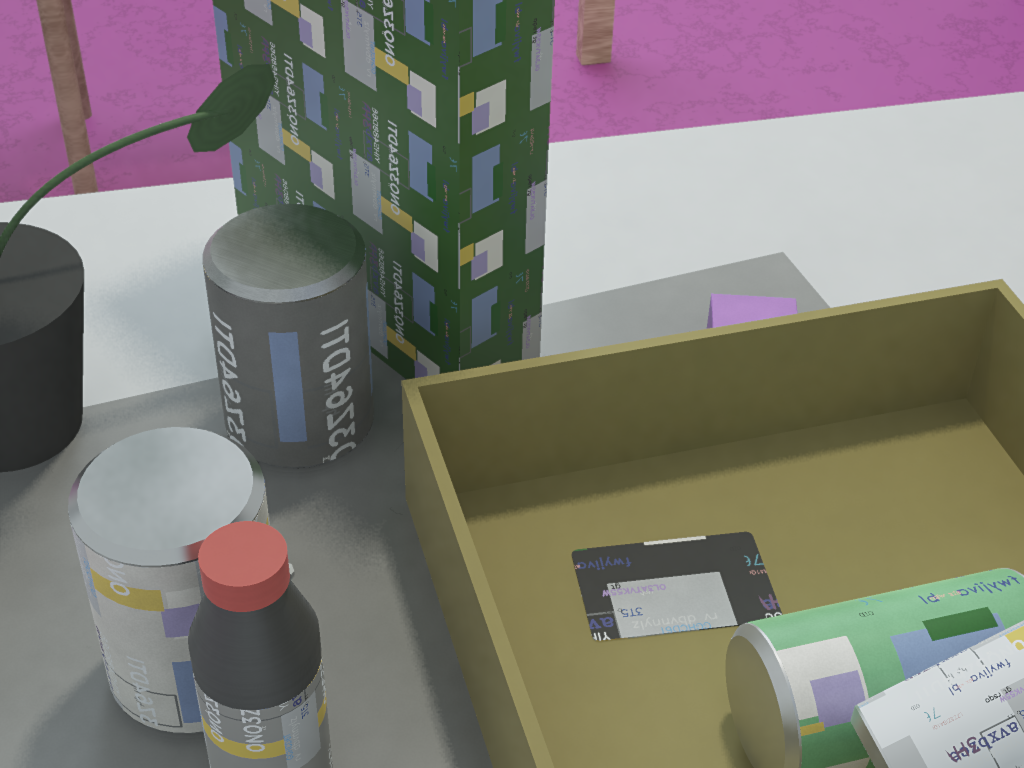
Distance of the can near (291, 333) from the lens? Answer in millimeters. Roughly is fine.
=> Around 698 millimetres
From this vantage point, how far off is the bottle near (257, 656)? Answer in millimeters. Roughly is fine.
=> Around 538 millimetres
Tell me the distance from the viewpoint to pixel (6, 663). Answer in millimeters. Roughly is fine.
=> Around 667 millimetres
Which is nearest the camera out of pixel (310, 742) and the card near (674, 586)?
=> Pixel (310, 742)
